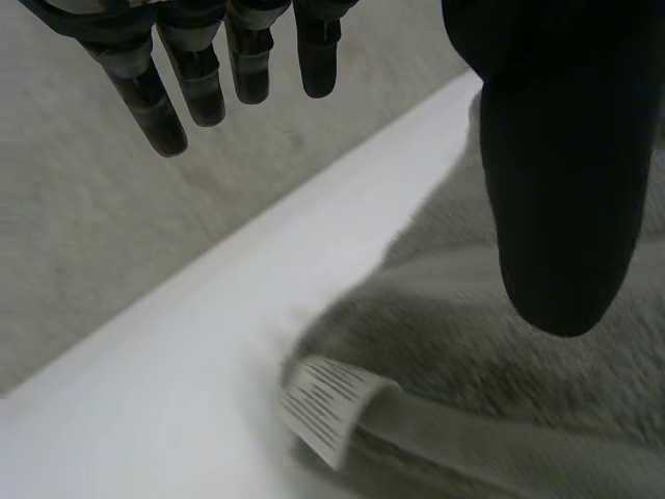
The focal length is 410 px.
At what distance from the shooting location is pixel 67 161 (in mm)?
563

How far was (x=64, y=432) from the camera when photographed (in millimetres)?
424

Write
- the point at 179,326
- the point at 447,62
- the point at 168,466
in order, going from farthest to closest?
1. the point at 447,62
2. the point at 179,326
3. the point at 168,466

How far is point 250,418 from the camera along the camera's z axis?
348 mm

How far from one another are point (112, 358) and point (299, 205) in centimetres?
33.9

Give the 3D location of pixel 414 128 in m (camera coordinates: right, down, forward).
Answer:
(0.148, -0.229, 0.748)

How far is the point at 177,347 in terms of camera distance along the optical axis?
0.467 metres

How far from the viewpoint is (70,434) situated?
41.9 centimetres

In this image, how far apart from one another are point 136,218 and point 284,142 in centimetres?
27.4

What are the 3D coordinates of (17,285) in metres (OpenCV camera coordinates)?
(-0.430, 0.044, 0.549)

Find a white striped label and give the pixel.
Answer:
(327,406)

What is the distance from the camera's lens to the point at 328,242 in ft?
1.676

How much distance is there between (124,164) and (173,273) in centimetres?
17.8

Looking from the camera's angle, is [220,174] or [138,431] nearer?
[138,431]

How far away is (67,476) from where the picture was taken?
374 mm

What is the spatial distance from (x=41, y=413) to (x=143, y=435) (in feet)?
0.604

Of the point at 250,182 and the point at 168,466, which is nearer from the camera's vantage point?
the point at 168,466

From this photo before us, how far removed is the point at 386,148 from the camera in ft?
2.354
